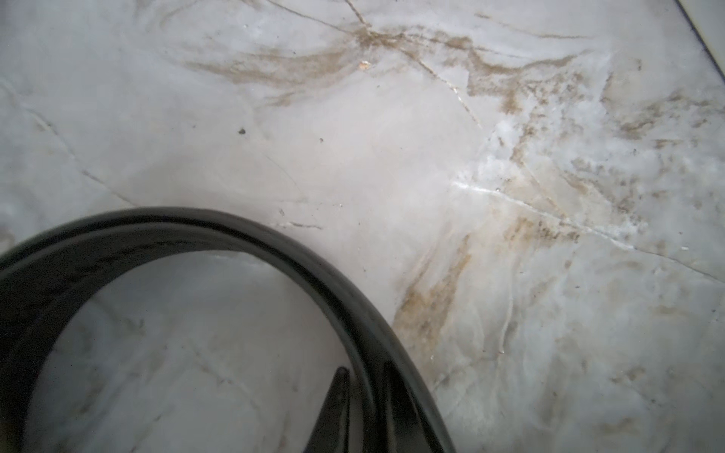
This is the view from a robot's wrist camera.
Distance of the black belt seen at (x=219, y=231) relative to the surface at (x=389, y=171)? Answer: approximately 2.8 in
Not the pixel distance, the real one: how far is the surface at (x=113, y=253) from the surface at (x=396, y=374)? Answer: approximately 4.2 in
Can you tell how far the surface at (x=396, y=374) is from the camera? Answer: approximately 3.3 in
